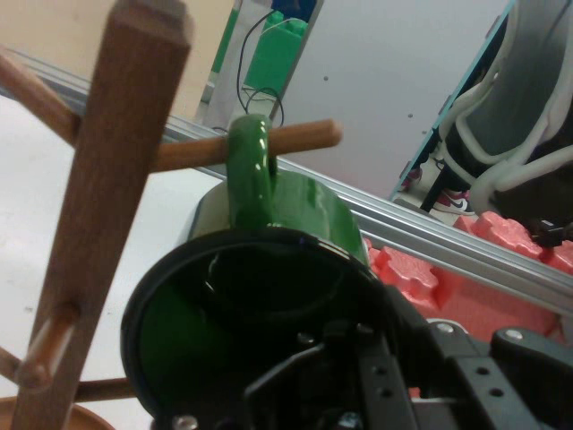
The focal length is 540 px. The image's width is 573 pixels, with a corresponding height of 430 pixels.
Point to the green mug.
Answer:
(300, 219)

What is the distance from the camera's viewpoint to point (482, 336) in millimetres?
1180

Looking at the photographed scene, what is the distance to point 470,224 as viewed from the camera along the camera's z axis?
3.816 feet

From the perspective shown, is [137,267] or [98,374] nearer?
[98,374]

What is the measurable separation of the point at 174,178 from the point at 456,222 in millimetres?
734

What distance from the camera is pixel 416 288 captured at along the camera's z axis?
1.135 m

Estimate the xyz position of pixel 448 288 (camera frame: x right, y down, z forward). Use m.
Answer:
(0.337, 0.154, 1.132)

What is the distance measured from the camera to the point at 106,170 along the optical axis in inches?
6.81

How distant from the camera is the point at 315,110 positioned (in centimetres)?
109.8

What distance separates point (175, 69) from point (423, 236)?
869 mm

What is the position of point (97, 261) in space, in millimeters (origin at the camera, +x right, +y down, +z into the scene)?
(-66, 16, 191)

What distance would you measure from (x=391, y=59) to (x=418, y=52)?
50 millimetres

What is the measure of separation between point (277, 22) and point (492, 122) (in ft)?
4.940

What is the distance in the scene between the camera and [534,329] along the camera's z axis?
117.1 centimetres

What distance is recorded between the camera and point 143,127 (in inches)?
6.58

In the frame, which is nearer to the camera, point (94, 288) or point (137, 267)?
point (94, 288)

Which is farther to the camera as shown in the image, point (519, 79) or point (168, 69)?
point (519, 79)

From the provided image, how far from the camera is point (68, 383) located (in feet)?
0.736
